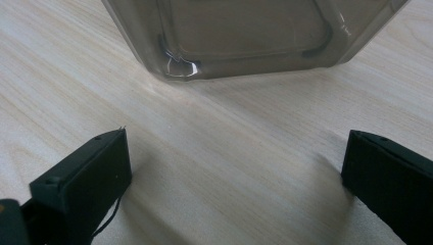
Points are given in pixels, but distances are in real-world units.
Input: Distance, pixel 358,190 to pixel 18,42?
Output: 7.7 in.
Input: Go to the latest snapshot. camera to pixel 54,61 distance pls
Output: 5.1 in.
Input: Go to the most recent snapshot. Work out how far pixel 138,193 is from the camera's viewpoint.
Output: 3.9 in.
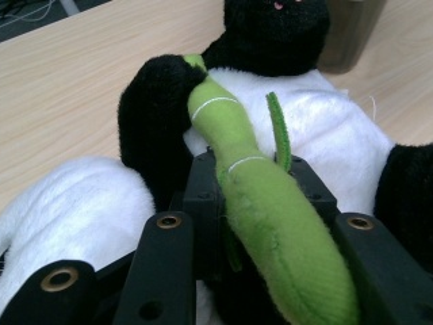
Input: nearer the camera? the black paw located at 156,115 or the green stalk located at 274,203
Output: The green stalk.
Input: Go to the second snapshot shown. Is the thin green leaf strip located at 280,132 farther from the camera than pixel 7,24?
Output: Nope.
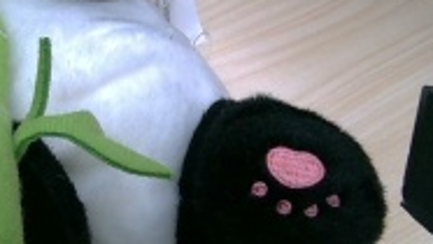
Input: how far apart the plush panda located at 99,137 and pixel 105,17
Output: 2.2 in.
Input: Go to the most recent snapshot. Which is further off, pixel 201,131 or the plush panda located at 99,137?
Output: Pixel 201,131.
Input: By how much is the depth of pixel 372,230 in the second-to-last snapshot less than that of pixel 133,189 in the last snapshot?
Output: 2.6 in.
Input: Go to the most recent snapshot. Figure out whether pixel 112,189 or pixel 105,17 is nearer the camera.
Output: Pixel 112,189.
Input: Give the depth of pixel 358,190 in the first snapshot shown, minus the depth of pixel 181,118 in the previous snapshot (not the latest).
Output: -1.4 in.
